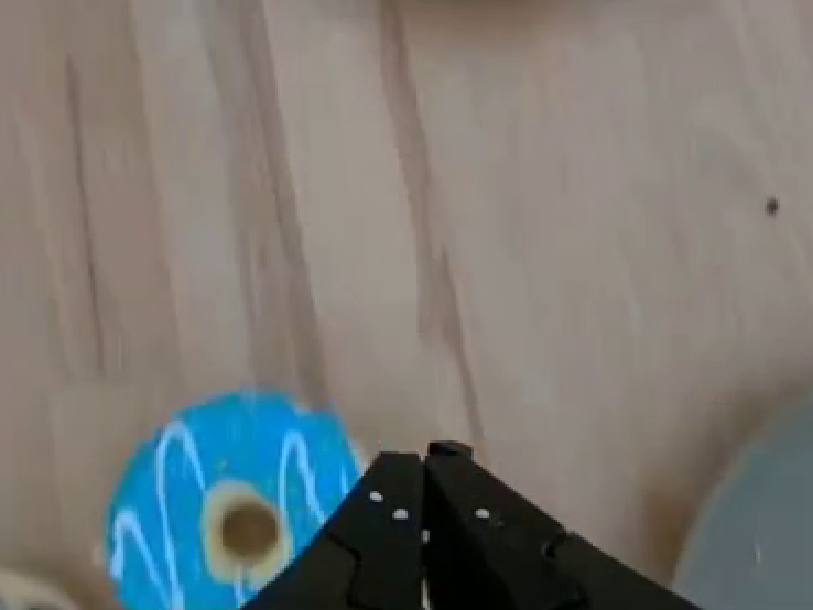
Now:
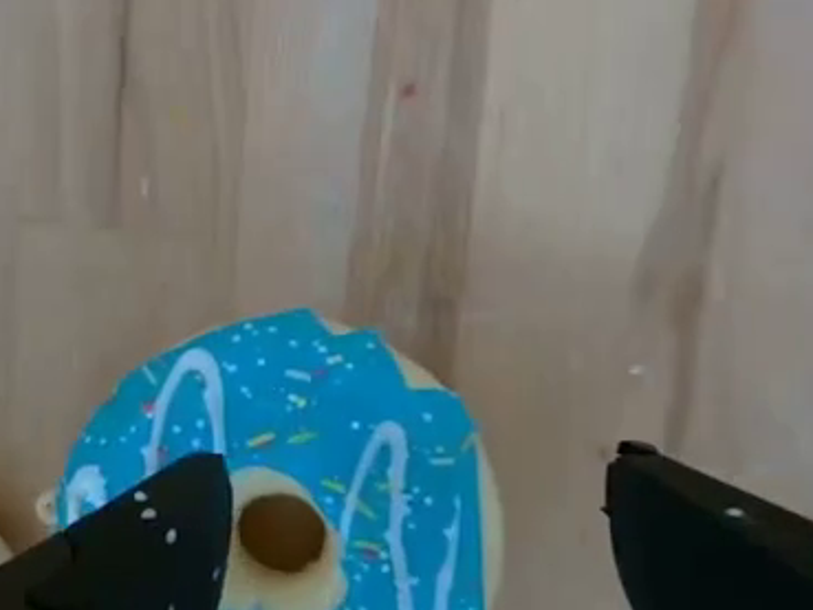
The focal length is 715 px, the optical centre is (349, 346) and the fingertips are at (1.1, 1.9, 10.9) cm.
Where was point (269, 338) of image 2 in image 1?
[215, 406]
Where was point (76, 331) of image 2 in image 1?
[91, 447]
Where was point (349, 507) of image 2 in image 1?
[281, 491]
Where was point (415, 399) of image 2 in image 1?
[304, 421]
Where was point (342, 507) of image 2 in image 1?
[278, 492]
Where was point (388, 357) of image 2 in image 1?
[284, 401]
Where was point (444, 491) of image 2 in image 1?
[333, 463]
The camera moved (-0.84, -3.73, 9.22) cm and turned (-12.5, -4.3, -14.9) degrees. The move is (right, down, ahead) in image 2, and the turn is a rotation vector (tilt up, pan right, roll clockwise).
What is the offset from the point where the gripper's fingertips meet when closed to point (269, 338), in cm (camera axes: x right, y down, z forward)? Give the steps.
Match in image 1: (215, 406)
Lens distortion: small
With the camera's turn undone = (215, 406) rotated by (12.5, 4.3, 14.9) degrees = (278, 221)
Disparity in y = 221 − 338 = -117 px
Pixels from centre = 221 − 346 = -125 px
Depth = (focal length × move down − pixels from centre × move ahead) / disparity = (715 × (-3.73) − (-125) × 9.22) / (-117) = (-2666.95 − (-1152.5)) / (-117) = -1514.45 / (-117) = 12.9 cm
Right of the camera = (x − centre x) × depth / focal length = (269 − 349) × 12.9 / 715 = -1.4 cm
Down from the camera = (y − centre y) × depth / focal length = (338 − 346) × 12.9 / 715 = -0.1 cm
From the fingertips = (right, down, depth) − fingertips = (-1.4, -0.1, 12.9) − (1.1, 1.9, 10.9) = (-2.5, -2.0, 2.0) cm
If I closed now, would that point be between the fingertips? no
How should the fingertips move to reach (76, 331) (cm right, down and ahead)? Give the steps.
Match in image 1: (91, 447)
Lens distortion: small
With the camera's turn undone = (91, 447) rotated by (12.5, 4.3, 14.9) degrees = (152, 230)
Disparity in y = 230 − 331 = -101 px
Pixels from centre = 230 − 346 = -116 px
Depth = (focal length × move down − pixels from centre × move ahead) / disparity = (715 × (-3.73) − (-116) × 9.22) / (-101) = (-2666.95 − (-1069.52)) / (-101) = -1597.43 / (-101) = 15.8 cm
Right of the camera = (x − centre x) × depth / focal length = (76 − 349) × 15.8 / 715 = -6.0 cm
Down from the camera = (y − centre y) × depth / focal length = (331 − 346) × 15.8 / 715 = -0.3 cm
From the fingertips = (right, down, depth) − fingertips = (-6.0, -0.3, 15.8) − (1.1, 1.9, 10.9) = (-7.1, -2.2, 4.9) cm
If I closed now, would that point be between the fingertips? no
